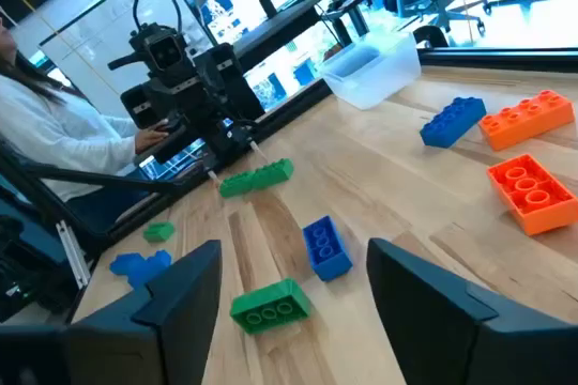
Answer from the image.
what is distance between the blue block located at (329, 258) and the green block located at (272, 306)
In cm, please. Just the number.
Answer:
6.5
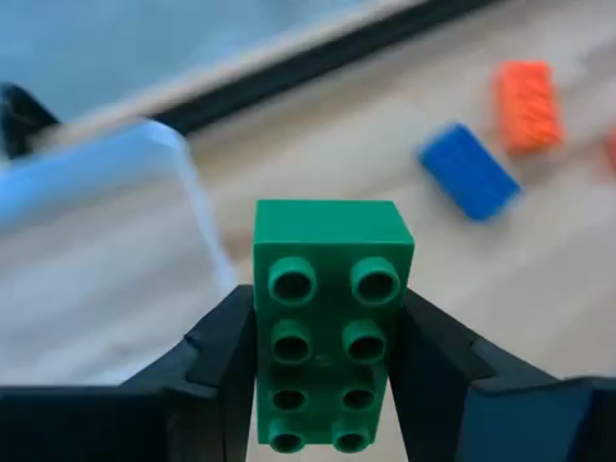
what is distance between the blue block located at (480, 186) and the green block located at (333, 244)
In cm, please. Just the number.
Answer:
24.0
